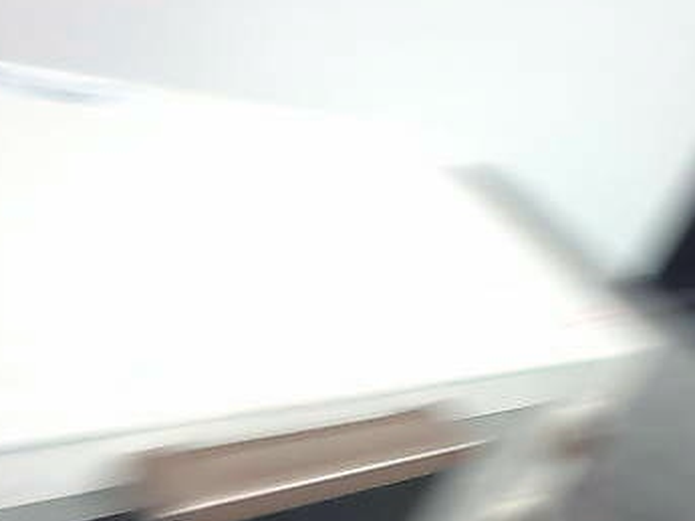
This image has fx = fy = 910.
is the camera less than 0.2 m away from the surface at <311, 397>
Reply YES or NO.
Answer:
NO.
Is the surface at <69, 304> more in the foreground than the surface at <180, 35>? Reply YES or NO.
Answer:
YES.
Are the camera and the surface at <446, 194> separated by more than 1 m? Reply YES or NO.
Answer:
NO.
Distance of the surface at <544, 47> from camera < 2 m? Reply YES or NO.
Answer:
YES.
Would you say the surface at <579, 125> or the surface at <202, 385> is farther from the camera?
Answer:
The surface at <579, 125>.
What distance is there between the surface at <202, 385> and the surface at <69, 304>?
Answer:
0.049 m.
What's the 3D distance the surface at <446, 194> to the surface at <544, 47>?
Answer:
0.525 m.
